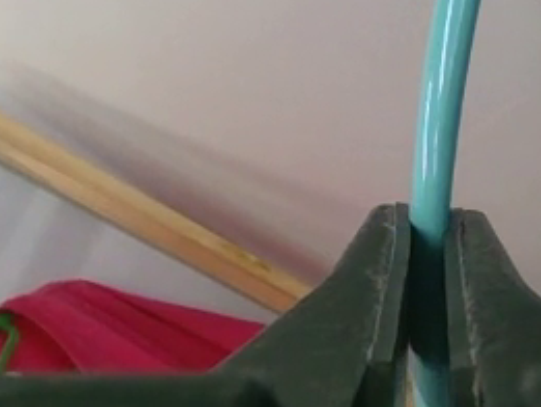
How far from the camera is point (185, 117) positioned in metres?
0.802

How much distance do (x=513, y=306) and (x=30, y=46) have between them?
2.467ft

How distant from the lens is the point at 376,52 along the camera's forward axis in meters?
0.639

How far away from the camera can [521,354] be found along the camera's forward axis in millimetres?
84

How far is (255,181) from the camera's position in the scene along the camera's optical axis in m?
0.848

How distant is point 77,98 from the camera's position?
840 mm

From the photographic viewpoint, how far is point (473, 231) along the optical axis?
12.6 cm

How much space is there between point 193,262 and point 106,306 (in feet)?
0.301

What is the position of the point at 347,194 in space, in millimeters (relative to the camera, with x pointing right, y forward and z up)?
(71, 807, 9)

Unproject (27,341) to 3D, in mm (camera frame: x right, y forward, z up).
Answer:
(-193, 802, -111)

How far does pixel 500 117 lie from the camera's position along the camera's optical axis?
2.121 feet

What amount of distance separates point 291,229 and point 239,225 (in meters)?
0.060

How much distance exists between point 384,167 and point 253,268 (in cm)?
18.7

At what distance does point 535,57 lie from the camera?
1.912 ft

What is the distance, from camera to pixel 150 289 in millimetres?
969

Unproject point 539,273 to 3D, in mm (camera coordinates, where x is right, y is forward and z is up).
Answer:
(248, 806, -65)

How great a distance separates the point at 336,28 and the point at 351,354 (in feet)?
1.861
